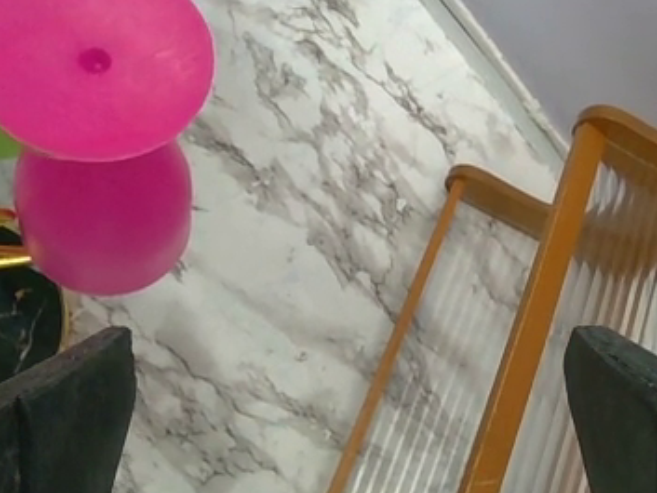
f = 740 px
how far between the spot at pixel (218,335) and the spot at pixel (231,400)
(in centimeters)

Roughly 4.7 cm

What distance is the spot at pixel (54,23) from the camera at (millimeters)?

Roughly 240 mm

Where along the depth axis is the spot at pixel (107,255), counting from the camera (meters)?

Roughly 0.336 m

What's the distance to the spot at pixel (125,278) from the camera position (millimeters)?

Roughly 356 mm

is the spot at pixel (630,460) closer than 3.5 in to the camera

No

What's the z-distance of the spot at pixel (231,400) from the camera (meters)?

Roughly 0.515 m

